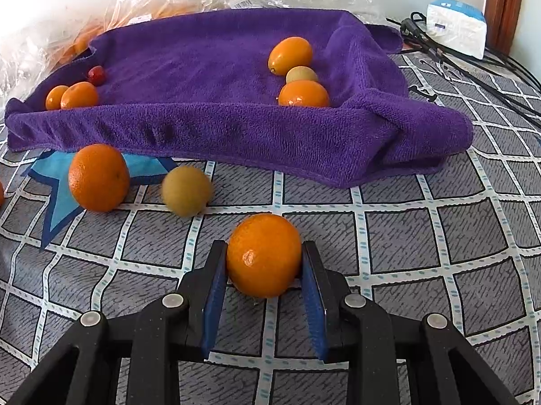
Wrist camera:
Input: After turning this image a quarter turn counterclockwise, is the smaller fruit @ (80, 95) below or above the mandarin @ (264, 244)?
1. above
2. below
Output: 2
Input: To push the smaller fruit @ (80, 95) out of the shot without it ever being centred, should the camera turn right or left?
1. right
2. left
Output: 1
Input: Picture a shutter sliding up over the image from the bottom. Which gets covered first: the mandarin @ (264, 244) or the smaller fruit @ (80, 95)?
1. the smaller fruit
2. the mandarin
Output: 2
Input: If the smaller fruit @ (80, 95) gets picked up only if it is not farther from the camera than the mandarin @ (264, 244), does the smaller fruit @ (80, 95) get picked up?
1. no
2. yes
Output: 1
